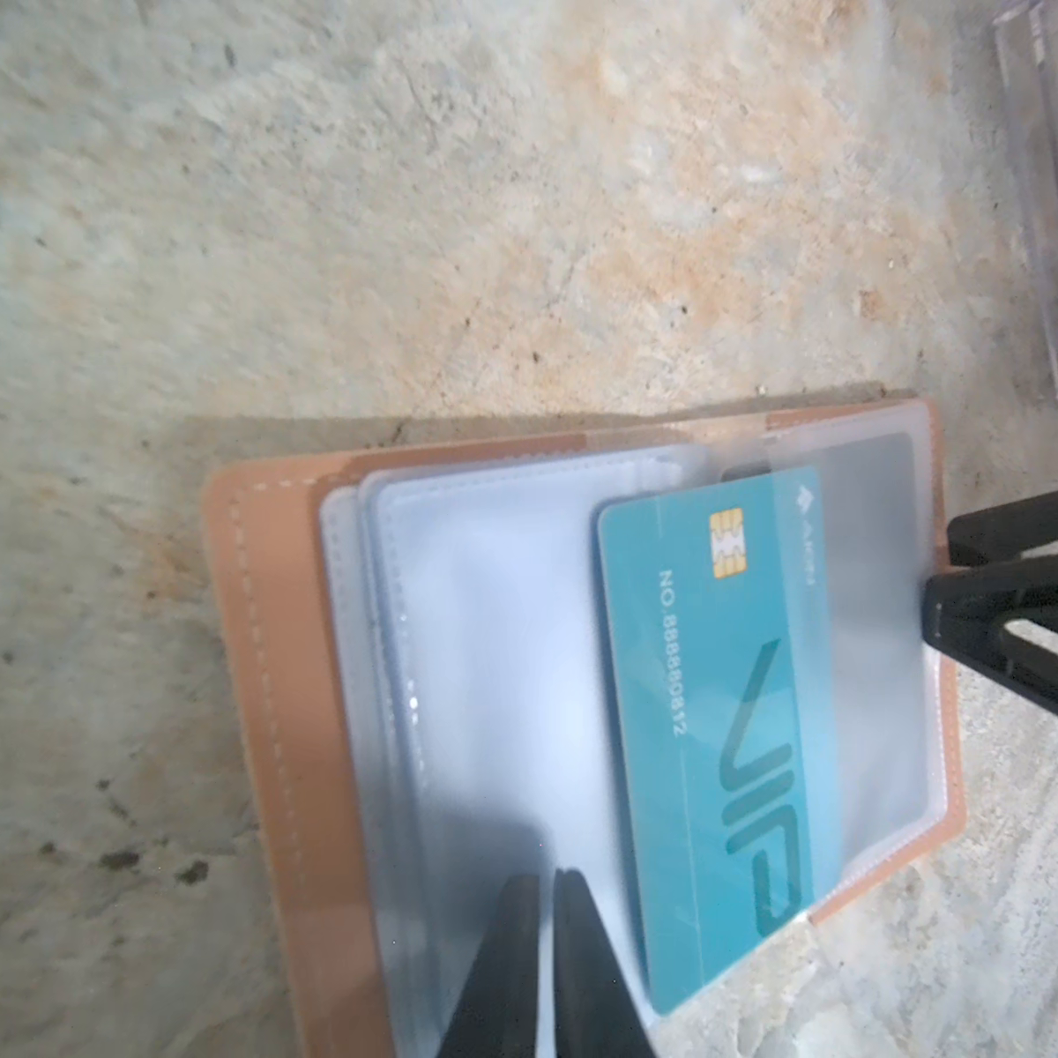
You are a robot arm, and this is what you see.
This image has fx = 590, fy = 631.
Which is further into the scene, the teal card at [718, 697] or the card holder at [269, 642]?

the teal card

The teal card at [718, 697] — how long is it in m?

0.084 m

